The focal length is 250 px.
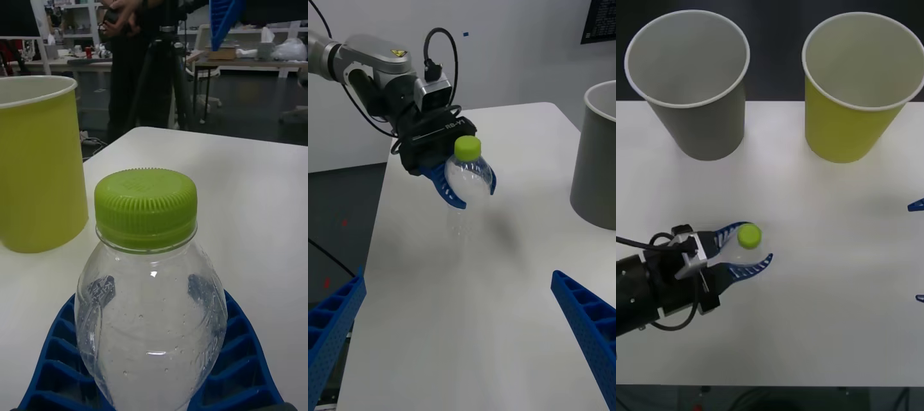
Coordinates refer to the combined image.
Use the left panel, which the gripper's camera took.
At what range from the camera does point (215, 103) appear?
3.713m

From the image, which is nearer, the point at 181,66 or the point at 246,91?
the point at 181,66

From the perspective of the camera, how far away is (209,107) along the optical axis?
3767mm

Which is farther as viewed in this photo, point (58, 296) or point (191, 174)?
point (191, 174)

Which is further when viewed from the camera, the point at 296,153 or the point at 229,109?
the point at 229,109

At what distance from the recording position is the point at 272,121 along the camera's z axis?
3.188 m

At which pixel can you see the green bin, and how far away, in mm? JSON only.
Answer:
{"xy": [38, 174], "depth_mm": 330}

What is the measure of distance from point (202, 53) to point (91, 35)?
356.6 centimetres

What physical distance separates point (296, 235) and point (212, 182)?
210 mm

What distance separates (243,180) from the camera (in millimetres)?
569

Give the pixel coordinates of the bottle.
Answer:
[151, 308]

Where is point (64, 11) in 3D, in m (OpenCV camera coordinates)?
(-1.654, -3.655, 4.669)

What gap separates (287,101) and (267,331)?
4.490 meters

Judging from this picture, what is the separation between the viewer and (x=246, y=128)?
119.31 inches

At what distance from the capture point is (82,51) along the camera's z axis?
283.5 cm

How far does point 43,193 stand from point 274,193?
1.437ft

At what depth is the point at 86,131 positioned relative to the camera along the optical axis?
9.361 ft

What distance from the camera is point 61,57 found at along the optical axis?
2747 mm

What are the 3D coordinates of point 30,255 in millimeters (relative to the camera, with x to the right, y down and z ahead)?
(-196, 77, 401)
